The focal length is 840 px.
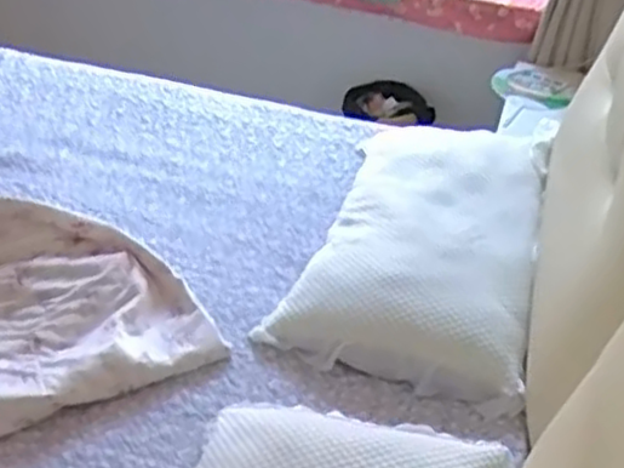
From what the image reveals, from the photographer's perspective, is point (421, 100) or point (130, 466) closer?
point (130, 466)

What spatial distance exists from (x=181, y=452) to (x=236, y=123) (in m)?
0.846

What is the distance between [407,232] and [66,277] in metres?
0.589

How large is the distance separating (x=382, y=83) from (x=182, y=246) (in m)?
1.083

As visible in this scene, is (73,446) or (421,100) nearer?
(73,446)

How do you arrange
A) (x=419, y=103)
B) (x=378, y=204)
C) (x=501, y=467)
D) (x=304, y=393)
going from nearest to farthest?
1. (x=501, y=467)
2. (x=304, y=393)
3. (x=378, y=204)
4. (x=419, y=103)

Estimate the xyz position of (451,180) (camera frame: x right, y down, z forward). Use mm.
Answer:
(263, -102, 1585)

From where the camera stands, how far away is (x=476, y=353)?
4.330ft

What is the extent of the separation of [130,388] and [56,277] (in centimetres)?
24.3

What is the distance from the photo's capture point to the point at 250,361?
4.560 feet

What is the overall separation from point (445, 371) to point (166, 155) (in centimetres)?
79.6

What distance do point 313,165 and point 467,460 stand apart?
831 mm

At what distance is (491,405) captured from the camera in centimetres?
130.1

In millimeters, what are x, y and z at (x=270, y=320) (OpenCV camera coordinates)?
(-70, 149, 1448)

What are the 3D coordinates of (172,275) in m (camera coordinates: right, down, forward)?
(-0.237, 0.071, 1.444)

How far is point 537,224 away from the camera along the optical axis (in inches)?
60.61

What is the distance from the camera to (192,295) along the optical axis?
1.436 metres

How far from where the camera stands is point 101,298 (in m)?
1.417

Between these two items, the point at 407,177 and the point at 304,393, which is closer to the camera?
the point at 304,393

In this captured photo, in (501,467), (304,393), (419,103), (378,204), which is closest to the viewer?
(501,467)

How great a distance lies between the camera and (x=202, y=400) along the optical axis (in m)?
1.324

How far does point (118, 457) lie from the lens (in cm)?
124.8

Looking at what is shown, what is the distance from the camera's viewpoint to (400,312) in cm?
135.7
